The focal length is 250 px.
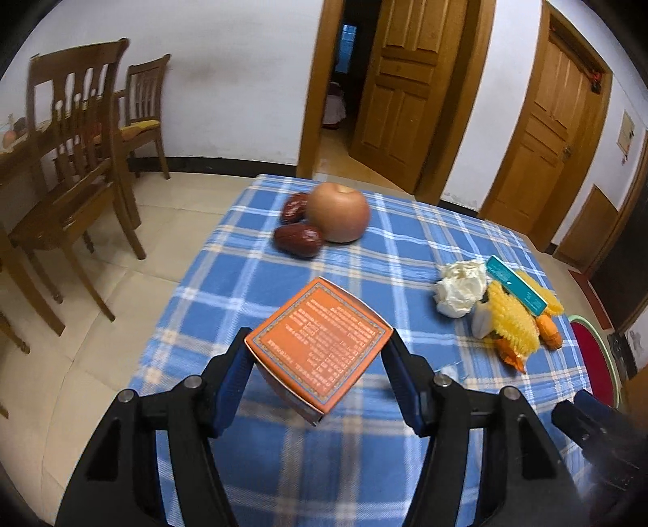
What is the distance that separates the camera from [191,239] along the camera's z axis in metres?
1.079

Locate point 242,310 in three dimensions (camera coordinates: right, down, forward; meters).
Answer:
(-0.068, 0.036, 0.204)

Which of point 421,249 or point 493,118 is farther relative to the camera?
point 493,118

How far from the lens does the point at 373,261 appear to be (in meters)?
0.275

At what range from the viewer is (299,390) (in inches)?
3.22

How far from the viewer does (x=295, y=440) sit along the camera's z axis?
0.136 metres

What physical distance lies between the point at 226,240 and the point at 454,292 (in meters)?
0.242

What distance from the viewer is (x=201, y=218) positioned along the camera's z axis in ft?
3.924

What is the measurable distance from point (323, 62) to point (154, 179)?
4.611 ft

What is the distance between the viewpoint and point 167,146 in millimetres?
1390

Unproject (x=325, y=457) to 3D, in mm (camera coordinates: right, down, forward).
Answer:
(3, 124, 129)

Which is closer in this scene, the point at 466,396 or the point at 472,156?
the point at 466,396

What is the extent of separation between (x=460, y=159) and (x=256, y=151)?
1.317 m

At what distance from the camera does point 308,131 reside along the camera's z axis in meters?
1.331

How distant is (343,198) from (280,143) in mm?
1374

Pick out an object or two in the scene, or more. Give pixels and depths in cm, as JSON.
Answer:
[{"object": "teal box", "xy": [516, 290], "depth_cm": 20.2}, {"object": "crumpled paper ball", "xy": [462, 290], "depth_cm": 20.4}, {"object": "apple", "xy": [338, 213], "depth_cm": 25.2}, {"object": "orange box", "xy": [320, 349], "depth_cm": 9.3}, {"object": "table", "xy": [365, 466], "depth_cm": 12.6}]

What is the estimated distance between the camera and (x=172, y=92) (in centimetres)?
110.5

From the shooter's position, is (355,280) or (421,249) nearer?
(355,280)
